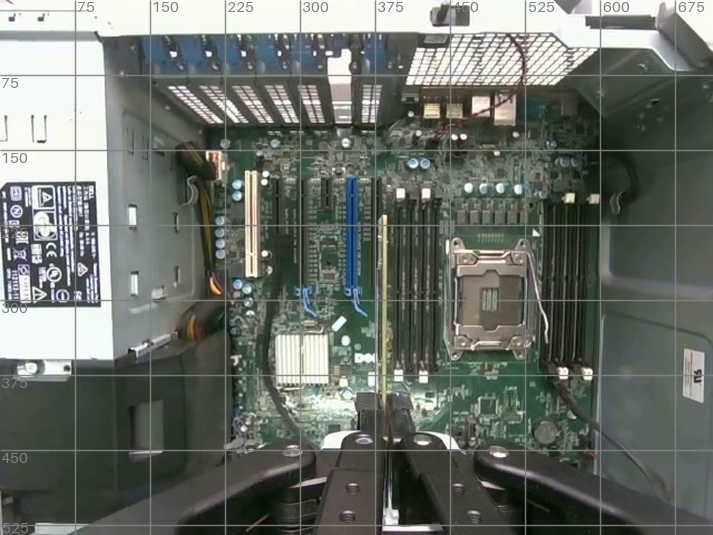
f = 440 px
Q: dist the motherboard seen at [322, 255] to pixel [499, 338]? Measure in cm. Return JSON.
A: {"value_cm": 16.4}
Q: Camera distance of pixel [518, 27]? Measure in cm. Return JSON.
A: {"value_cm": 21.2}
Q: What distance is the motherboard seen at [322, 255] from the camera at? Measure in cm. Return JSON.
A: {"value_cm": 36.9}
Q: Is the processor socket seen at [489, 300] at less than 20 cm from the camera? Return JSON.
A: {"value": false}
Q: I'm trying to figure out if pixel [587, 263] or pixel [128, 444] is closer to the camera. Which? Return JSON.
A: {"value": "pixel [128, 444]"}
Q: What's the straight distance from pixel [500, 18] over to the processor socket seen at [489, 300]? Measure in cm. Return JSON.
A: {"value_cm": 21.8}
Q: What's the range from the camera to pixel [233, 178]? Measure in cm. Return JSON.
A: {"value_cm": 36.5}
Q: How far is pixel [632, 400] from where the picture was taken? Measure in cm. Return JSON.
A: {"value_cm": 32.6}
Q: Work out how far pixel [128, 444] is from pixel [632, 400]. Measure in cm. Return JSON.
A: {"value_cm": 34.3}
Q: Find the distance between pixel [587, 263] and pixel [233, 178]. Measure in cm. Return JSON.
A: {"value_cm": 30.5}
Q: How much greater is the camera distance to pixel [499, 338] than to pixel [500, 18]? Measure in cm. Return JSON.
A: {"value_cm": 15.6}
